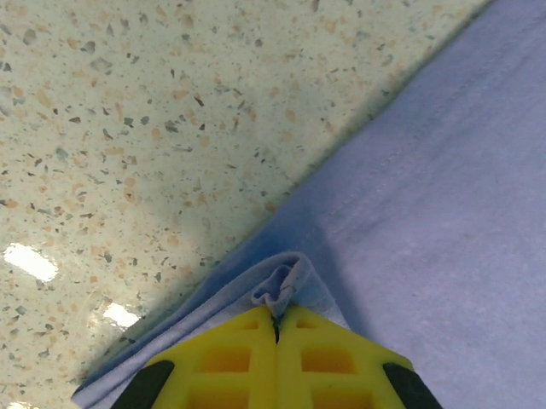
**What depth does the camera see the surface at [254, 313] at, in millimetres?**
84 millimetres.

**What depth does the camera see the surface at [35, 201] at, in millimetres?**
99 millimetres.

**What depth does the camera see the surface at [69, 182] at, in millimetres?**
99 millimetres.

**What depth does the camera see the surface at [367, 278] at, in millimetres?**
124 millimetres.

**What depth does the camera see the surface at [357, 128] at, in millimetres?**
111 millimetres.

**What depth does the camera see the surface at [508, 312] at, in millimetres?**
142 millimetres.

